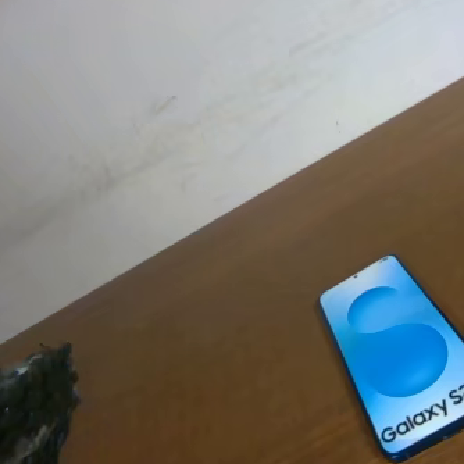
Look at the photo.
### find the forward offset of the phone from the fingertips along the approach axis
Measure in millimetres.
146 millimeters

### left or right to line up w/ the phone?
right

